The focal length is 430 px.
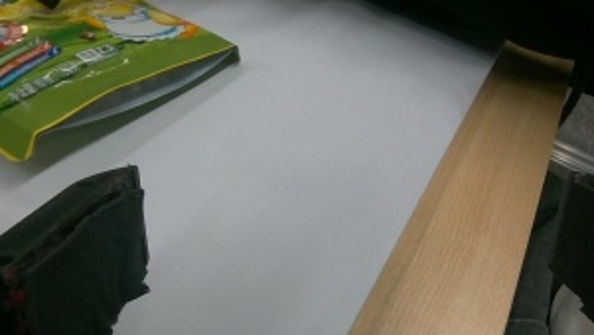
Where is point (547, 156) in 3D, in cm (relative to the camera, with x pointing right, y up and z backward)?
(15.7, 0.7, -26.2)

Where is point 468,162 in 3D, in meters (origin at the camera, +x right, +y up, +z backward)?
(0.102, 0.003, -0.251)

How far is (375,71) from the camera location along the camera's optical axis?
0.27 m

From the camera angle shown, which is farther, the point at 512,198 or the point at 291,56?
the point at 291,56

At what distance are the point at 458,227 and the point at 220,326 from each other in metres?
0.13

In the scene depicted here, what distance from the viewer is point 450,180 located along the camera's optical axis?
9.43 inches

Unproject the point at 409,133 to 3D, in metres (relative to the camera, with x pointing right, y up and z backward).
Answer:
(0.062, 0.019, -0.235)

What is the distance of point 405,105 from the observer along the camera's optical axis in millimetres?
251

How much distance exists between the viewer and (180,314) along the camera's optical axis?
0.508ft

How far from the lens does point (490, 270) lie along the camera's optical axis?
201mm

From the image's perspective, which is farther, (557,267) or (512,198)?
(512,198)

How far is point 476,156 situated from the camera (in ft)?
0.84

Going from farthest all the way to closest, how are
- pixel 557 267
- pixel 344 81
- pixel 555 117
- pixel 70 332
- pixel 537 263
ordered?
pixel 555 117, pixel 344 81, pixel 537 263, pixel 557 267, pixel 70 332

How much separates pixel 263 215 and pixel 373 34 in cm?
17.4

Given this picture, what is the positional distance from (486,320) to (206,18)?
24.7 centimetres

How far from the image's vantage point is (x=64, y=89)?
7.85 inches

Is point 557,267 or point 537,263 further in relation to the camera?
point 537,263

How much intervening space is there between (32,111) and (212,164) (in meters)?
0.08

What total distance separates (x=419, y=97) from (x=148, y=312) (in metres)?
0.19

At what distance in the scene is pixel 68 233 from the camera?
66mm

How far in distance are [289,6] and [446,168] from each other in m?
0.17

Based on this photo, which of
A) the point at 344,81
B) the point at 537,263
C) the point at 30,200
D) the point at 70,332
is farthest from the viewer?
the point at 344,81

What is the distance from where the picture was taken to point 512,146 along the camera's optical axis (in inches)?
10.42
